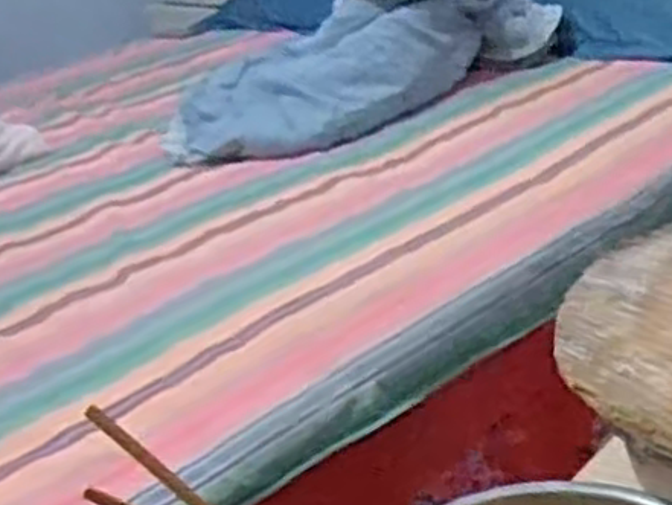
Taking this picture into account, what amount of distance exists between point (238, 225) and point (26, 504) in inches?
20.80

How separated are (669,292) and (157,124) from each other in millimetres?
1331

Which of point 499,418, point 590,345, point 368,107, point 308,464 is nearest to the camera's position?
point 590,345

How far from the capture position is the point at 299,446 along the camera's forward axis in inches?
37.84

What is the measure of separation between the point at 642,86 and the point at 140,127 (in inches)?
34.46

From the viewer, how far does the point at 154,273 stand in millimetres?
1253

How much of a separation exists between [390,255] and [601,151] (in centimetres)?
41.3

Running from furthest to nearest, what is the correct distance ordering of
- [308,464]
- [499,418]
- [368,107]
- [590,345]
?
[368,107]
[499,418]
[308,464]
[590,345]

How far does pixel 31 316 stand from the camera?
3.971 ft

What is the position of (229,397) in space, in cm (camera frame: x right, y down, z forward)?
(-10.5, 14.9, 107.2)

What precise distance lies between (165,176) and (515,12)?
2.359 ft

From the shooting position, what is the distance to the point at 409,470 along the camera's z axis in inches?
42.17

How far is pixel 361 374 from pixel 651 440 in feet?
1.625

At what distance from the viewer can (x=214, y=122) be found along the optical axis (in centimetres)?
172.6

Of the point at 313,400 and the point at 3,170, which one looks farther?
the point at 3,170

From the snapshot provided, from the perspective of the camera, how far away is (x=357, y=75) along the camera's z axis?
1.669m

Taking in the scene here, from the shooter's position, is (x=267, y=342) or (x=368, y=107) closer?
(x=267, y=342)

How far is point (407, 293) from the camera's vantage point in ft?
3.875

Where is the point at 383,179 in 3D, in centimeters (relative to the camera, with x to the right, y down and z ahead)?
(7.1, -10.4, 146.2)

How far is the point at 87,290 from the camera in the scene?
1.234 m

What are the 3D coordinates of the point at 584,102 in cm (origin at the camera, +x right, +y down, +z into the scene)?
(40.8, -24.6, 163.7)

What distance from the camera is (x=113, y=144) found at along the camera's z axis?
180.4 centimetres

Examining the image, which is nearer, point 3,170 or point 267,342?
point 267,342
